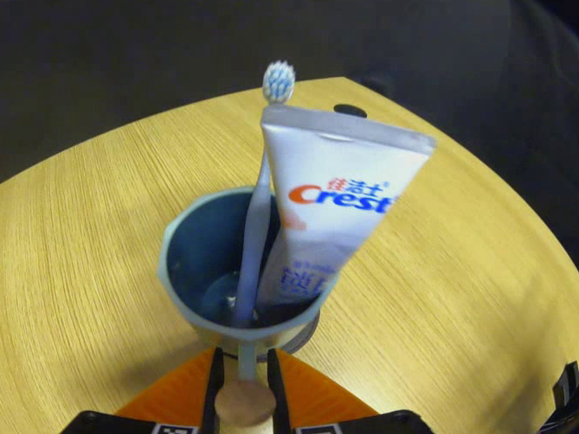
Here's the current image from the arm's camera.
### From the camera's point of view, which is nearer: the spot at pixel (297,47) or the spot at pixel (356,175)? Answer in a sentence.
In the comparison between the spot at pixel (297,47) and the spot at pixel (356,175), the closer to the camera is the spot at pixel (356,175).

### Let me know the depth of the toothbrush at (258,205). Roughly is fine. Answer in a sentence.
From the viewpoint of this photo, the toothbrush at (258,205) is 144 millimeters away.

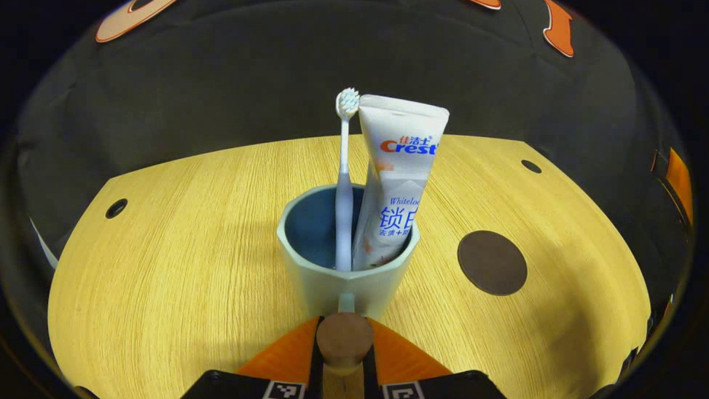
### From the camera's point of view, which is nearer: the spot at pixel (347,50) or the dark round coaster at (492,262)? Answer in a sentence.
In the comparison between the spot at pixel (347,50) and the dark round coaster at (492,262), the closer to the camera is the dark round coaster at (492,262).

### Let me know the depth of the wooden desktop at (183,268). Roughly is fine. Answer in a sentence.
From the viewpoint of this photo, the wooden desktop at (183,268) is 203 millimeters away.

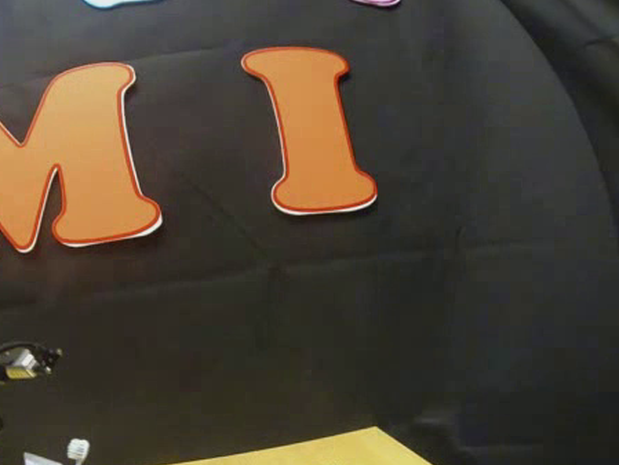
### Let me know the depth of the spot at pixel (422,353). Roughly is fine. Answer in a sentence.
From the viewpoint of this photo, the spot at pixel (422,353) is 649 millimeters away.

